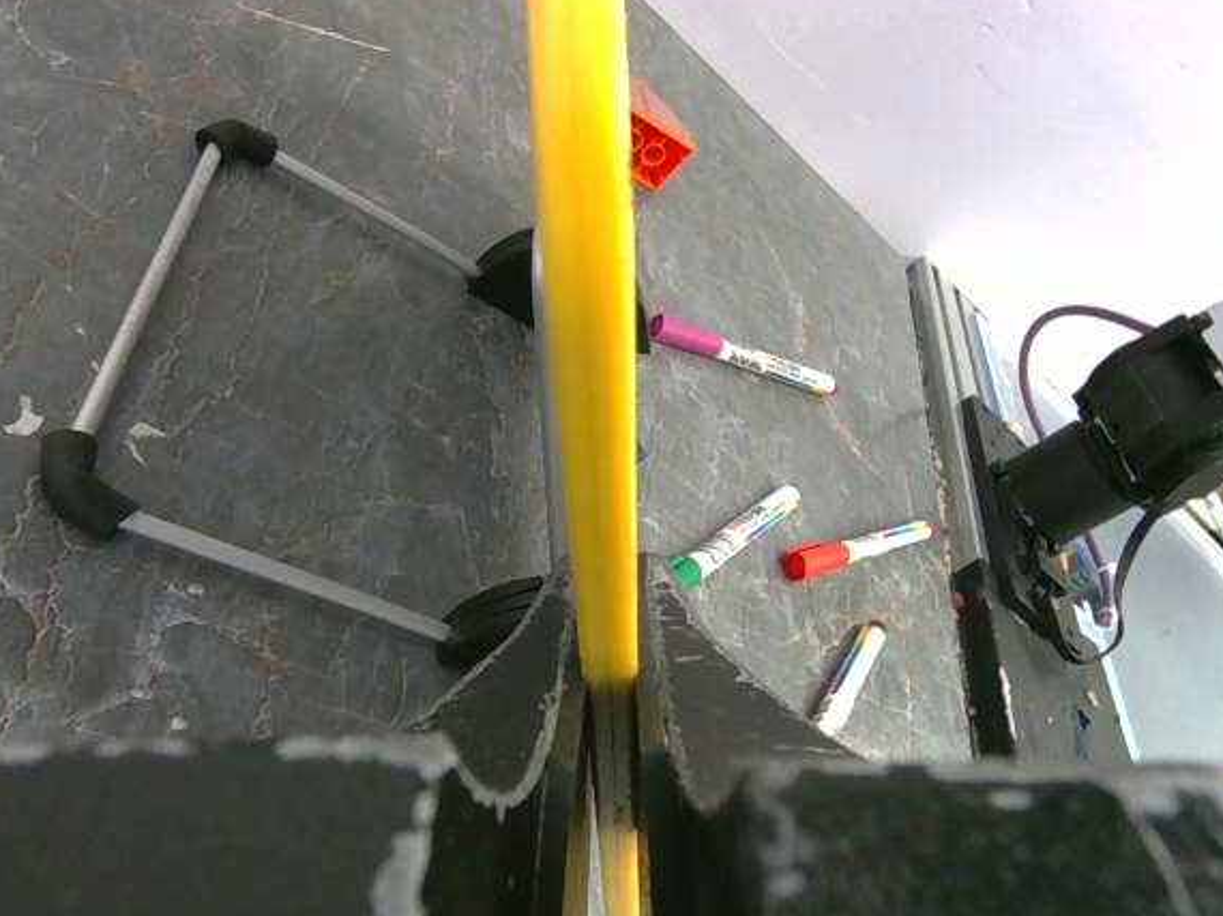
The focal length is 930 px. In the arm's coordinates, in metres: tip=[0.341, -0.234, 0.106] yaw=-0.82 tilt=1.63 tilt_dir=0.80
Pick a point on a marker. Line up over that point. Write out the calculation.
Marker: at (672, 331)
Where the gripper would land: (350, 790)
Error right in the picture ≈ 0.099 m
Error up in the picture ≈ 0.235 m
Picture right, in the arm's axes = (cos(yaw), sin(yaw)) = (cos(-0.82), sin(-0.82)) = (0.682, -0.731)
Picture up, in the arm's axes = (-sin(yaw), cos(yaw)) = (0.731, 0.682)
Move = error right × picture right + error up × picture up = 0.099 × (0.682, -0.731) + 0.235 × (0.731, 0.682) = (0.239, 0.088) m
New position = tip + move = (0.341, -0.234) + (0.239, 0.088) = (0.580, -0.146) m
Distance to move = √(0.239² + 0.088²) = 0.255 m
Lined up to begin with (within 0.02 m)? 0.255 ≥ 0.02, so no
